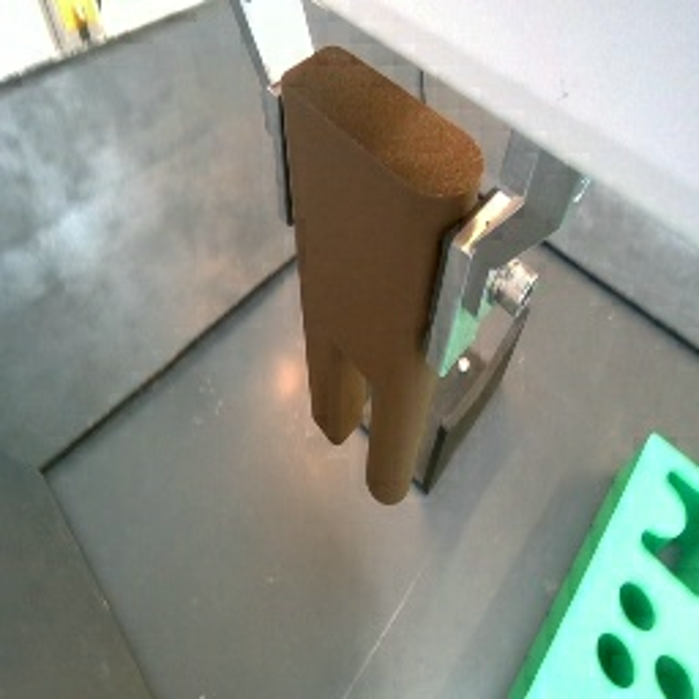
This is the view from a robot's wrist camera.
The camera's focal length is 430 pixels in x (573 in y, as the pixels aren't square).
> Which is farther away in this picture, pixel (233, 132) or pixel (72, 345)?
pixel (233, 132)
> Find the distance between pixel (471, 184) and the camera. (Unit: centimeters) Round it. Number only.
11
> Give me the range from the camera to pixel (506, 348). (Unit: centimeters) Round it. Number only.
34
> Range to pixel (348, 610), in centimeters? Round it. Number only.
30
